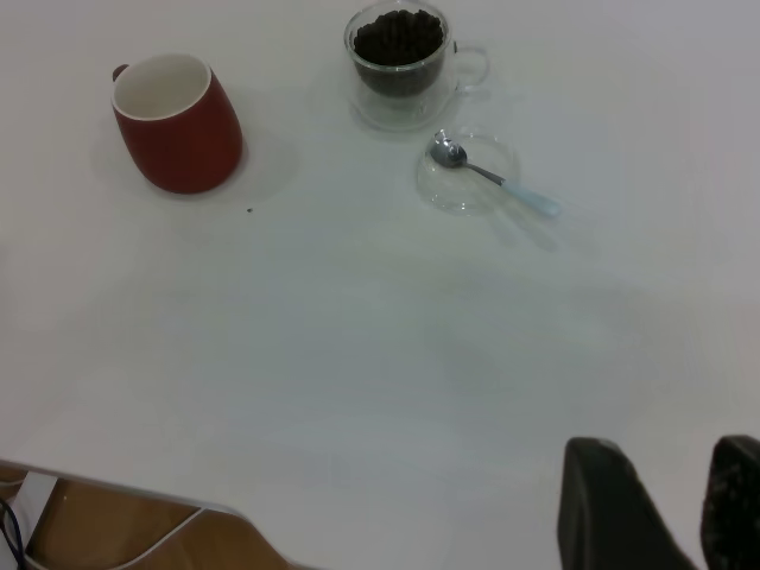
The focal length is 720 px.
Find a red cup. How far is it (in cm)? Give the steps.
Position in the image: (175, 113)
Opposite edges: (126, 143), (229, 102)
Apparent span = √((229 − 126)² + (143 − 102)²) = 111 px
Physical span ≈ 8.6 cm
Distance from the camera = focal length × physical span / apparent span = 720 × 8.6 / 111 = 55.8 cm
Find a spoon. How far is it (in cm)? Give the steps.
Position in the image: (447, 153)
Opposite edges: (432, 141), (550, 216)
Apparent span = √((550 − 432)² + (216 − 141)²) = 140 px
Physical span ≈ 11.8 cm
Distance from the camera = focal length × physical span / apparent span = 720 × 11.8 / 140 = 60.7 cm
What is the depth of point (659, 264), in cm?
53.1
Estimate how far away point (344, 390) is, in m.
0.500
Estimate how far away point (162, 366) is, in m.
0.524
